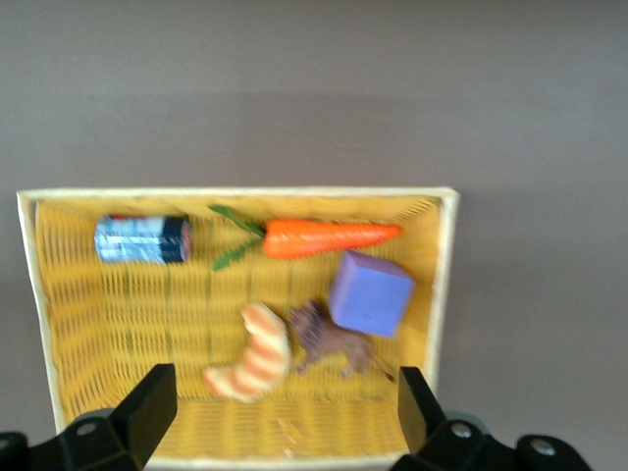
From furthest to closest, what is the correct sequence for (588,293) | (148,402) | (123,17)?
(588,293) > (123,17) > (148,402)

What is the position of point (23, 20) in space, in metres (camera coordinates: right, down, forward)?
(-0.279, -0.206, 0.359)

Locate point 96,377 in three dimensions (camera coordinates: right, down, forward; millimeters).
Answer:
(-246, 157, 421)

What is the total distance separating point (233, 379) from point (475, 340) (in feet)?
0.921

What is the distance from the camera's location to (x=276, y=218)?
1.266 ft

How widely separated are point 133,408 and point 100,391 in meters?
0.382

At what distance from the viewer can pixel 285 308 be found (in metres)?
0.425

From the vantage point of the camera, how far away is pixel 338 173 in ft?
1.305

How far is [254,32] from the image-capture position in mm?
368

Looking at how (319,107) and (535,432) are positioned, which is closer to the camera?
(319,107)

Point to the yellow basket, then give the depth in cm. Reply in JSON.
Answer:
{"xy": [437, 201], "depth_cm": 35.6}

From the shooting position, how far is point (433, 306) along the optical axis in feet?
1.202

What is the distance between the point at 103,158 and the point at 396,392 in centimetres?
40.8

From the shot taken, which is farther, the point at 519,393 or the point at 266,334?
the point at 519,393

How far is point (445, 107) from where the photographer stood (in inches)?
15.28

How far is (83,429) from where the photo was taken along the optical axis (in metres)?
0.103

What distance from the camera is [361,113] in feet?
1.268

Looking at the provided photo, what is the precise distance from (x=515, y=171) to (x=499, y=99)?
0.077m
